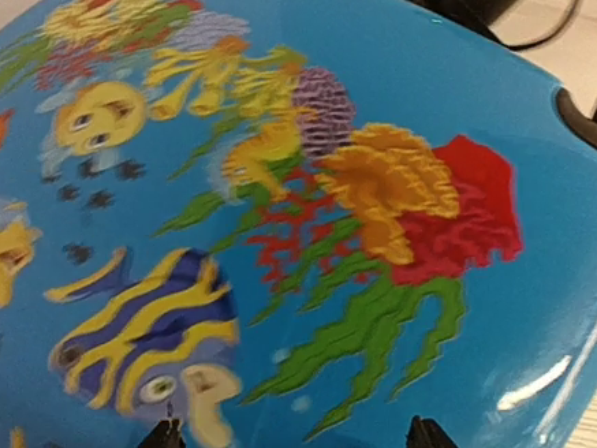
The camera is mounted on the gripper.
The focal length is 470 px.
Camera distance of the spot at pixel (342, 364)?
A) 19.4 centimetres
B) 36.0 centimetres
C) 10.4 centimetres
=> C
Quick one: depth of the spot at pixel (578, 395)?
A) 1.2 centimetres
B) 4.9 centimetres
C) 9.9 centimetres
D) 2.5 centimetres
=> C
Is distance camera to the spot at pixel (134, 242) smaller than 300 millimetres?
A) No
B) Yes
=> B
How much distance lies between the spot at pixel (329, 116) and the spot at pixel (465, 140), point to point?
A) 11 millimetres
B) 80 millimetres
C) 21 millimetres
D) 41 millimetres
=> D
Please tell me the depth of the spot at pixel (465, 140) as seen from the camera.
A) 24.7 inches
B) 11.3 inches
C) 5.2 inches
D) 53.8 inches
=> C
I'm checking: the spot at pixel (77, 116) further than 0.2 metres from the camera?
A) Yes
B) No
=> B
